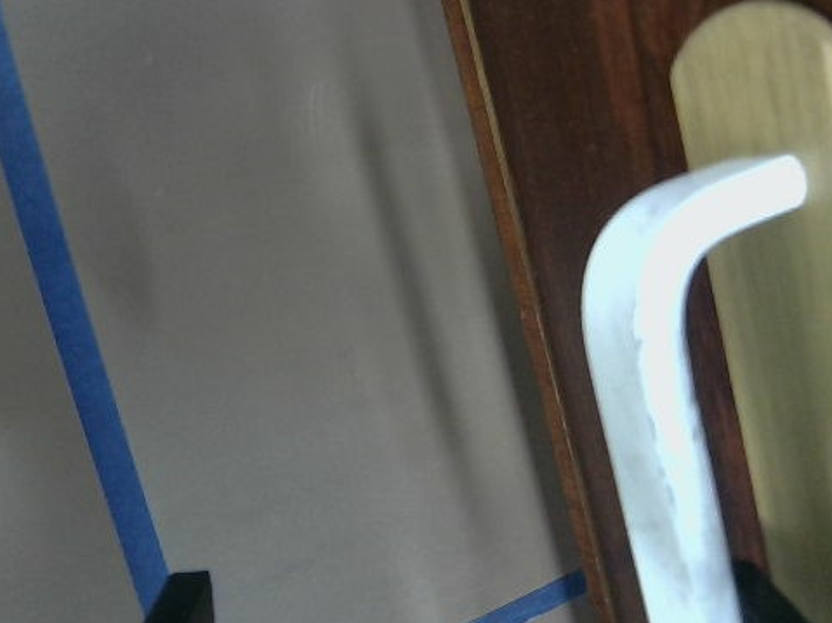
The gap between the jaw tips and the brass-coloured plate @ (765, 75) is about 111 millimeters.
